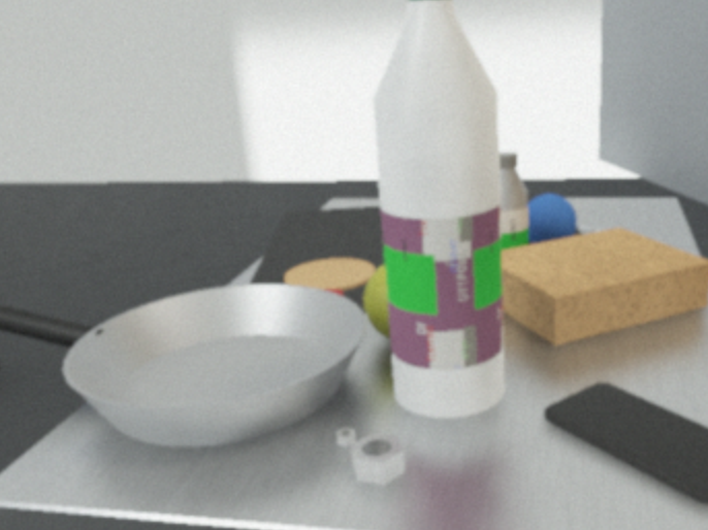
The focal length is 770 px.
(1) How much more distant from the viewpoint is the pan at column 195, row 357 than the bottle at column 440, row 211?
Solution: 18.7 centimetres
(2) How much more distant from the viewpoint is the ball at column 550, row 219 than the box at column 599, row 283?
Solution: 20.7 centimetres
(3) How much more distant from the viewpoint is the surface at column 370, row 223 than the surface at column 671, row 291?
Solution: 39.6 centimetres
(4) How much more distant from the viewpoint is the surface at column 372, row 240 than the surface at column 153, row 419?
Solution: 46.8 centimetres
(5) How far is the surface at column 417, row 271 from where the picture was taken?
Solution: 54.3 centimetres
